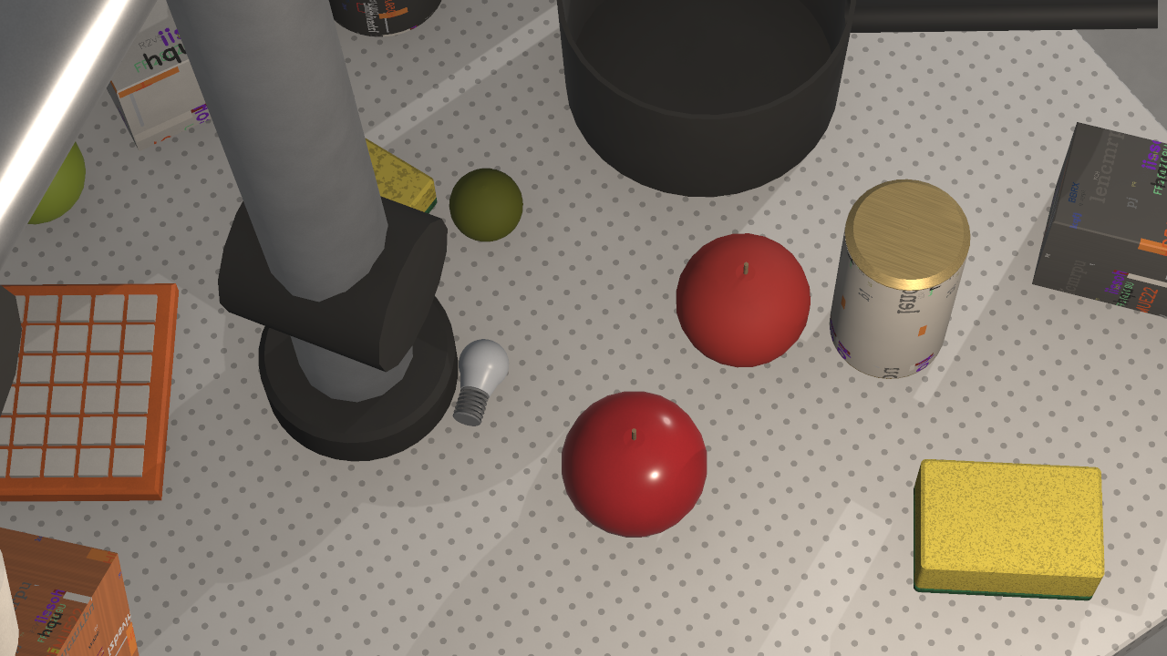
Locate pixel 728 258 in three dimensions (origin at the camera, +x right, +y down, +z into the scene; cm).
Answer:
(7.9, -3.8, 130.8)

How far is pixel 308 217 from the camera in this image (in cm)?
110.7

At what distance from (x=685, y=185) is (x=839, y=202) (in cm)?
9.2

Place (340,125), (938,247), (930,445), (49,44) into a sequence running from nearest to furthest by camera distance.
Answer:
(49,44), (340,125), (938,247), (930,445)

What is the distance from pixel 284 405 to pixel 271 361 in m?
0.029

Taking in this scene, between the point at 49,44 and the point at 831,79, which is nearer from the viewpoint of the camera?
the point at 49,44

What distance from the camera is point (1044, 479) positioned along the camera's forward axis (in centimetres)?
127.8

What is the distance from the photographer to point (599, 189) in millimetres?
1406

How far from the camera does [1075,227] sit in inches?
51.23

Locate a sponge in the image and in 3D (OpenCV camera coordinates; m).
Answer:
(1007, 529), at (0.226, 0.107, 1.266)

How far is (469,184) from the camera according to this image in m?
1.362

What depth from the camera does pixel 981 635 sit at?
128.4 centimetres

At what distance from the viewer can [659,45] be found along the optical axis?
144.2 cm

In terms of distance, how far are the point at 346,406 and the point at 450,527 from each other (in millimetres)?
88

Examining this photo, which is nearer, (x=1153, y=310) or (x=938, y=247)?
(x=938, y=247)

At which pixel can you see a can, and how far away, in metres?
(898, 277), 1.241 metres

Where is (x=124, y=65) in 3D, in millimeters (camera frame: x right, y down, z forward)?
(-264, -151, 1368)

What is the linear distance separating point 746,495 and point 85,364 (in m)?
0.380

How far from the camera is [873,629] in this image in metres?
1.287
